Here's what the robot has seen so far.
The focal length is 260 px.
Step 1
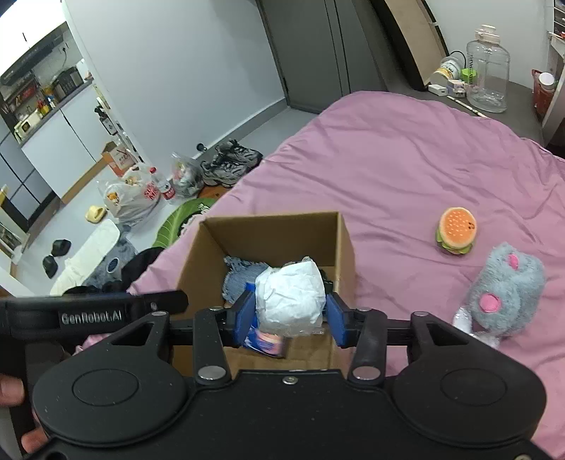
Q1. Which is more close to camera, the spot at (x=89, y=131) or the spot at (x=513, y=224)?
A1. The spot at (x=513, y=224).

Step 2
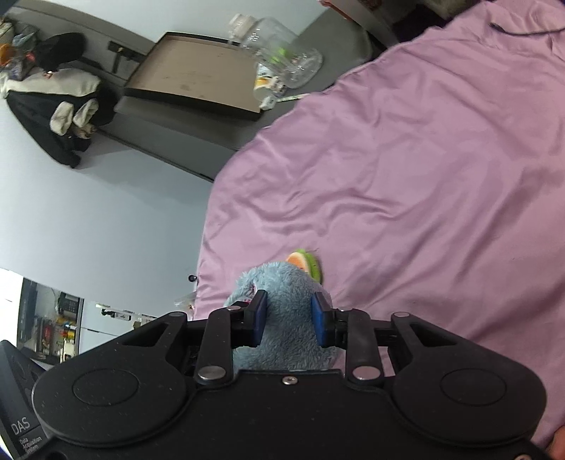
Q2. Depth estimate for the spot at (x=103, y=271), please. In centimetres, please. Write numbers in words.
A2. One hundred fifteen centimetres.

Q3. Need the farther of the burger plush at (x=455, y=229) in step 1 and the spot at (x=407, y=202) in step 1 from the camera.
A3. The spot at (x=407, y=202) in step 1.

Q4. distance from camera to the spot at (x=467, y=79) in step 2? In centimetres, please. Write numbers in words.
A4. Twenty centimetres.

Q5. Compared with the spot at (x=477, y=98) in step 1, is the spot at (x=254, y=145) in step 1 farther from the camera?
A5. Yes.

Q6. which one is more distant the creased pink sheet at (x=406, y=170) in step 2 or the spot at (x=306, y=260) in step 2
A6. The spot at (x=306, y=260) in step 2.

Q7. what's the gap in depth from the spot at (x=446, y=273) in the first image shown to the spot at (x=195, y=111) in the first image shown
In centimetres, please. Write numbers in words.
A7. Ninety-four centimetres.

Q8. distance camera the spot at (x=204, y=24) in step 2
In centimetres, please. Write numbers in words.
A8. Sixty-seven centimetres.

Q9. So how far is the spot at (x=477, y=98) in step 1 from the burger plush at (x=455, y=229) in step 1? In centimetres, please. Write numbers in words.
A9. Forty-eight centimetres.

